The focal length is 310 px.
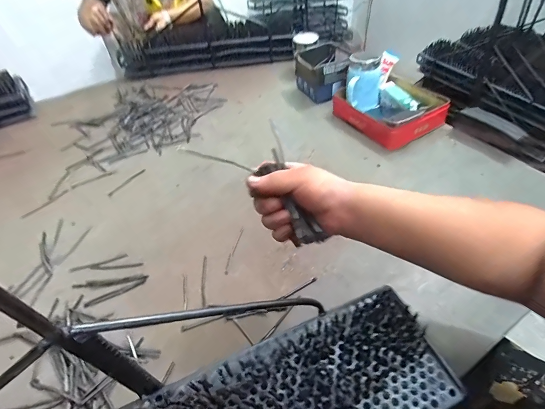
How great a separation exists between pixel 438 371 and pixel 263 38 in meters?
1.050

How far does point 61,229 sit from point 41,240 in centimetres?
3.6

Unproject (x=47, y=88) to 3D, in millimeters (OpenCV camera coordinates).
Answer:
(-1132, -590, 1688)

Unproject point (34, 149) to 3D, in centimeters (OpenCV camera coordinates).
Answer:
(-61.2, -14.2, 86.7)

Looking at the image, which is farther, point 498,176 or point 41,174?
point 41,174

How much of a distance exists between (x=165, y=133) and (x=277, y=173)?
2.073 feet

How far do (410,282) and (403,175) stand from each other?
10.92 inches

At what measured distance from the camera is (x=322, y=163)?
2.312 ft

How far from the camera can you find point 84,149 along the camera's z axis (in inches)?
33.66

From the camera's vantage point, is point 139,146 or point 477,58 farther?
point 477,58

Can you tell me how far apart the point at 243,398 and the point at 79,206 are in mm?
580

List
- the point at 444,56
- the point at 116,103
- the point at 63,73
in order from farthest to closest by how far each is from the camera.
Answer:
1. the point at 63,73
2. the point at 444,56
3. the point at 116,103

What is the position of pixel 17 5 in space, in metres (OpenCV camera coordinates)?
(-1.123, -0.884, 1.489)

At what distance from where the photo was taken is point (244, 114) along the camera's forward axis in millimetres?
878

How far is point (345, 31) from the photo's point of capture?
1.852 metres

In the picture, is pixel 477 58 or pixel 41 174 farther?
pixel 477 58

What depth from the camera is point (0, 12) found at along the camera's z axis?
1.474 m

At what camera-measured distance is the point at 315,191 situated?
1.059ft

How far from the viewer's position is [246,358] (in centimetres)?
35.3

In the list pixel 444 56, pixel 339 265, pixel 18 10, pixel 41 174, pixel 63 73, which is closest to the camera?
pixel 339 265

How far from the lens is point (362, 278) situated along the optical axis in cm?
49.1

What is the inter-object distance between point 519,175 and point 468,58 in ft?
2.349

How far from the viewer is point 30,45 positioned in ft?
5.190
